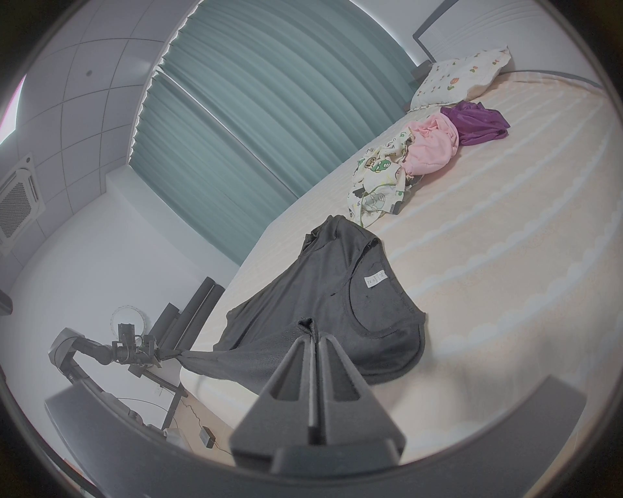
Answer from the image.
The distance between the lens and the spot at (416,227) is 246 mm.
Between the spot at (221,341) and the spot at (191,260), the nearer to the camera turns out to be the spot at (221,341).
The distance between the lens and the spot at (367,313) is 211 mm.
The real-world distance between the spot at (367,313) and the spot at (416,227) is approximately 159 mm.
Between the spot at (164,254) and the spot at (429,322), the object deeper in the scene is the spot at (164,254).
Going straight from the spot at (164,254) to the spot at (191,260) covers 400 mm.
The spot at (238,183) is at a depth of 1757 mm.
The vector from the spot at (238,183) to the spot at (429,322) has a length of 2043 mm.
